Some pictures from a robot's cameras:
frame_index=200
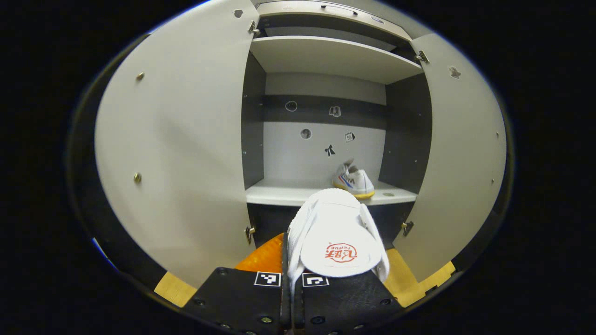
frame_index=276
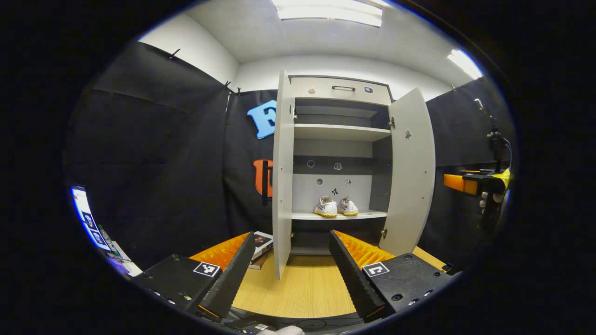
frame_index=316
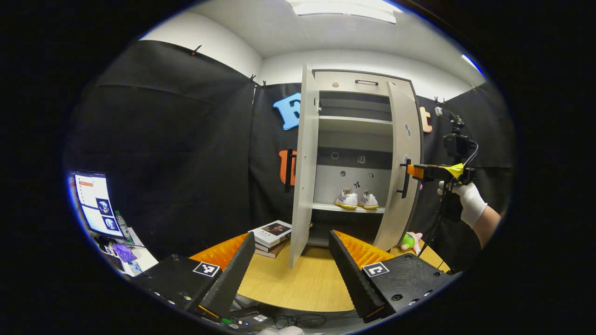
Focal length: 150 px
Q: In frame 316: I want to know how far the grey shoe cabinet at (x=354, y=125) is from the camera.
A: 638 mm.
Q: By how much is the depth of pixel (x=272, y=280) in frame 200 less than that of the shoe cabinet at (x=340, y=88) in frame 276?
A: 501 mm.
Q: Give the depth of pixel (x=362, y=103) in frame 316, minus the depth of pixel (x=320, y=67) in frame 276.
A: -658 mm.
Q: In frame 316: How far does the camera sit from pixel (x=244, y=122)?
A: 994 mm.
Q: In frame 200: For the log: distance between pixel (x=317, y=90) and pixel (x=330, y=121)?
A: 134 mm.
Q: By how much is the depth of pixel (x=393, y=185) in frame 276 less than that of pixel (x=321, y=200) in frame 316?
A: 283 mm.
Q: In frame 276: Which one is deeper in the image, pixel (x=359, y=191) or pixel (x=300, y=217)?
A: Pixel (x=359, y=191).
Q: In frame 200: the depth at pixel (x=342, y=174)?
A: 338 mm.
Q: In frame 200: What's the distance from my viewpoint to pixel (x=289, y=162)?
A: 512 mm.
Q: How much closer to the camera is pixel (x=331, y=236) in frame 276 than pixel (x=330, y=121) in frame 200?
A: 329 mm.
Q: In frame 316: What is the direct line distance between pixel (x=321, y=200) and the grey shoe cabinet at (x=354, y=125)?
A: 486 mm.
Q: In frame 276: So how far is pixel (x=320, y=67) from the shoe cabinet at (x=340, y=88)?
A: 1178 mm.
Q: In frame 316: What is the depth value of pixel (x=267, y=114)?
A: 1073 mm.
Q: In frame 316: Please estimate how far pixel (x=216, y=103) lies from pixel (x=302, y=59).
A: 1277 mm.
